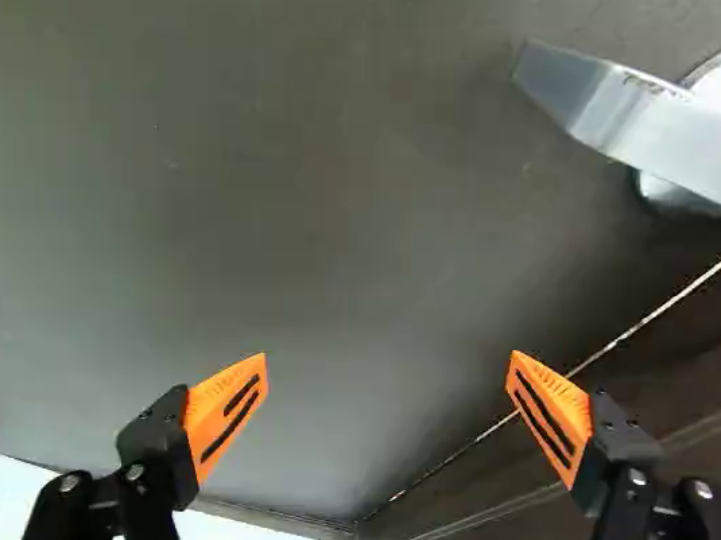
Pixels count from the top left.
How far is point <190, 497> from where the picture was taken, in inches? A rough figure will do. 5 inches
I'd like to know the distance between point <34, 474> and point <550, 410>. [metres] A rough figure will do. 1.10 metres
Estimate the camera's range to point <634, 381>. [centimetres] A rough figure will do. 23 centimetres
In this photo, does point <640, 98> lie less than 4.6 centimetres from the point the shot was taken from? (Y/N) N
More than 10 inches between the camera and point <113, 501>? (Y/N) N
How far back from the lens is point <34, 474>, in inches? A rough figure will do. 28 inches
